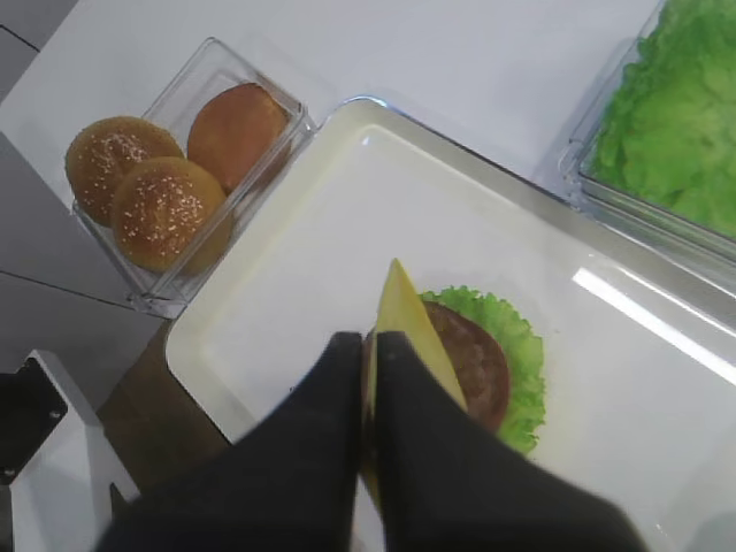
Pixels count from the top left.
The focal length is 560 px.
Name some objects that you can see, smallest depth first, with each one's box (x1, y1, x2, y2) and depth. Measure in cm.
1. clear plastic container: [561, 0, 736, 293], 29.2 cm
2. green lettuce leaf: [591, 0, 736, 237], 29.7 cm
3. brown burger patty: [424, 301, 511, 431], 30.6 cm
4. white tray: [167, 99, 736, 551], 31.7 cm
5. green lettuce leaf: [421, 286, 545, 454], 32.1 cm
6. brown burger bun: [112, 158, 232, 274], 43.1 cm
7. brown burger bun: [66, 116, 184, 225], 45.7 cm
8. brown burger bun: [187, 83, 288, 194], 46.5 cm
9. clear plastic container: [74, 38, 314, 317], 52.4 cm

